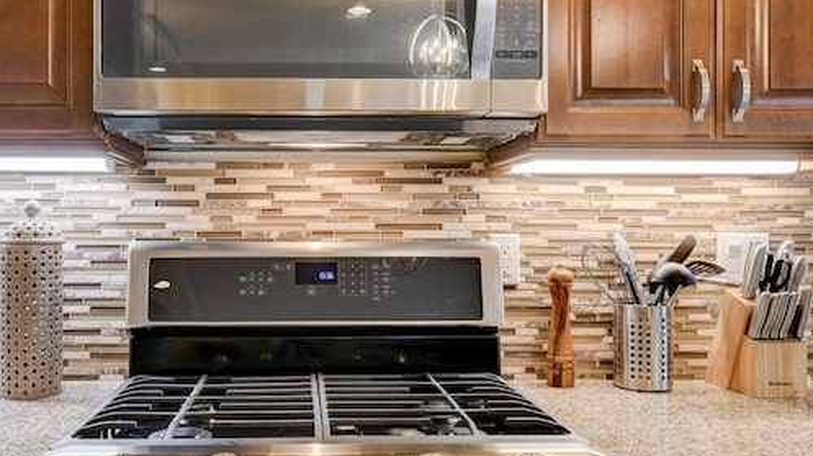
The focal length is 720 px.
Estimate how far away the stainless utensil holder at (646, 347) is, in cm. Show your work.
Edge pixels: (642, 304), (642, 392)
Physical span ≈ 18.1 cm
Span in pixels = 392 - 304 = 88 px
Depth = focal length * physical span / span in pixels = 720 * 18.1 / 88 = 148.1 cm
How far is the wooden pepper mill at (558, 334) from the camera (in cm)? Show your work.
Edge pixels: (560, 267), (560, 388)
Physical span ≈ 25.8 cm
Span in pixels = 388 - 267 = 121 px
Depth = focal length * physical span / span in pixels = 720 * 25.8 / 121 = 153.5 cm
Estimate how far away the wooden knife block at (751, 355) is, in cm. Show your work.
Edge pixels: (736, 289), (736, 393)
Physical span ≈ 20.5 cm
Span in pixels = 393 - 289 = 104 px
Depth = focal length * physical span / span in pixels = 720 * 20.5 / 104 = 141.9 cm
